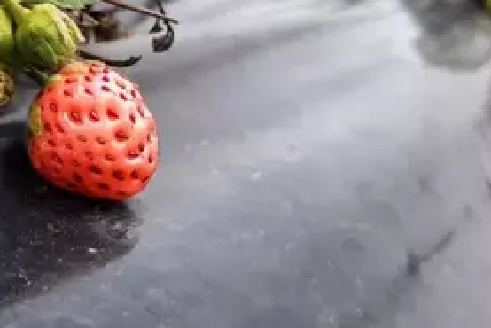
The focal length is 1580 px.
So is the ripe red strawberry at (93,133) further from the camera than 40 cm, would you say? (Y/N)
N
So is the spot at (417,190) further from the camera than 90 cm, would you say? (Y/N)
N
So is the spot at (394,156) further from the camera than 50 cm, would you say? (Y/N)
N
So is the spot at (392,236) further from the camera than 20 cm, would you say? (Y/N)
Y
So is the spot at (465,236) further from the camera than 24 cm, would you say? (Y/N)
Y
